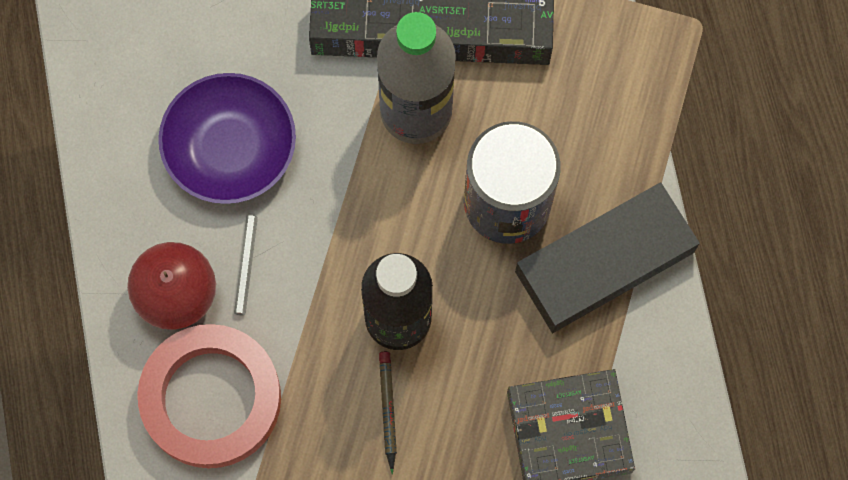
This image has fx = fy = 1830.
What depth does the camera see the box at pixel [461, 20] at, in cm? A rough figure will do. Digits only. 155
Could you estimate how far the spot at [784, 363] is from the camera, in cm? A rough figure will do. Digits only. 247
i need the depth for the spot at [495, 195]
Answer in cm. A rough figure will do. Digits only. 144
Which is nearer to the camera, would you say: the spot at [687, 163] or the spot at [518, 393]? spot at [518, 393]
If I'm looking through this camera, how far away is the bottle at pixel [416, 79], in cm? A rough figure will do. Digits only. 143
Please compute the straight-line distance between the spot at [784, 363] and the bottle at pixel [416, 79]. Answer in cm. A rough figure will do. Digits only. 119
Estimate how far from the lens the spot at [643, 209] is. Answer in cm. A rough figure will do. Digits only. 151
